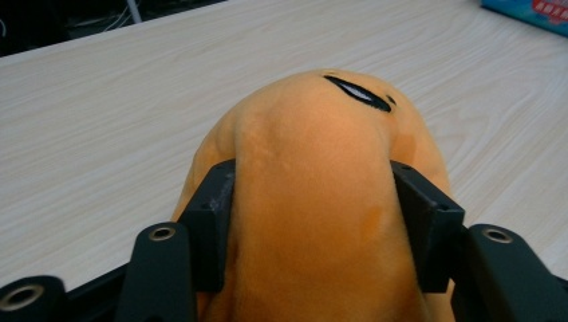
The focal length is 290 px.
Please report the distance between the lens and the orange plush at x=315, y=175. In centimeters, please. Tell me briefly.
It's about 8.3 cm away.

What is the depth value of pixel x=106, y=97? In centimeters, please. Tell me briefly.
Maybe 27.0 cm.

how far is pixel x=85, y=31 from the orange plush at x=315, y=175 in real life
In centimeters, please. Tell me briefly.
I'd say 234.2 cm.

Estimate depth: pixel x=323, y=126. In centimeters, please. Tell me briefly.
9.0 cm from the camera.

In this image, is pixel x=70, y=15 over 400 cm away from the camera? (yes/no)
no

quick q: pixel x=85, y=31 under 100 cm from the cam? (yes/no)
no

